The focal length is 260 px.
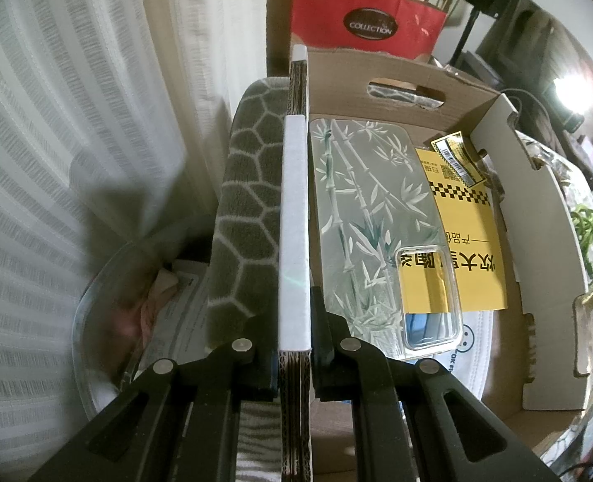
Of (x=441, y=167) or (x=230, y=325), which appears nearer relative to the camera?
(x=230, y=325)

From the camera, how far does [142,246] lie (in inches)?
13.96

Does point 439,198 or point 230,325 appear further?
point 439,198

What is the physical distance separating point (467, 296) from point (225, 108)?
28.3cm

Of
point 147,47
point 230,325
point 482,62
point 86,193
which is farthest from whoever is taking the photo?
point 482,62

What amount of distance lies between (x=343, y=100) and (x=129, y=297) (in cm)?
43.5

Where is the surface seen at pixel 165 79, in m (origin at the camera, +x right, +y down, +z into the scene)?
(-0.141, -0.172, 0.207)

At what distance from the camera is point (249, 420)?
107 mm

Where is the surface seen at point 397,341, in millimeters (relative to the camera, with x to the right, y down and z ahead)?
(51, 51, 116)

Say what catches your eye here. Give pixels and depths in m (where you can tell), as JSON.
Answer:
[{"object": "clear bin", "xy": [131, 316]}, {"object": "yellow packet", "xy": [463, 221], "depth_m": 0.153}]

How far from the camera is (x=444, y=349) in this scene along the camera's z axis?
0.116 meters

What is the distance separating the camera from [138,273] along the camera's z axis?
0.374 meters

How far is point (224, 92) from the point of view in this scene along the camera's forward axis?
22.9cm

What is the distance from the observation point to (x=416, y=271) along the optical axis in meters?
0.130

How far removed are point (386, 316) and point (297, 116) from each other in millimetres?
105

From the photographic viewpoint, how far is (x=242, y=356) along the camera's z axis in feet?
0.236

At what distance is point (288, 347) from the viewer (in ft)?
0.240

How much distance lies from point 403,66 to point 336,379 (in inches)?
7.46
